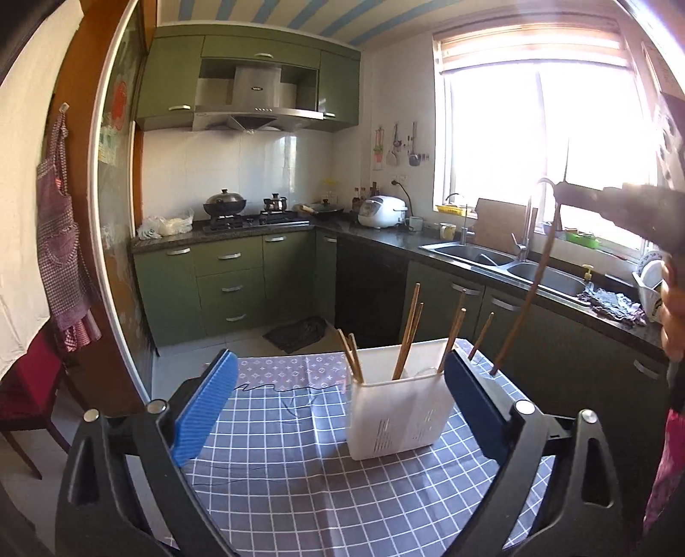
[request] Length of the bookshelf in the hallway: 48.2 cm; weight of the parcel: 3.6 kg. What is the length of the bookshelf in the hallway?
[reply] The bookshelf in the hallway is 48.2 cm long.
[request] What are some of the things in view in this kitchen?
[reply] Chopsticks, range hood, stove, pots, sink, window, apron, chair
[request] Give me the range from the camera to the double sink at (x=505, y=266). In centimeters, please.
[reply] The camera is 95.2 centimetres from the double sink at (x=505, y=266).
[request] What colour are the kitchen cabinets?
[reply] Green
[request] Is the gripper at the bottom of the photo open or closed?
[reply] Open
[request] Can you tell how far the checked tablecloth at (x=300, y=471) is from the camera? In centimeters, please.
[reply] 27.9 centimetres from the camera.
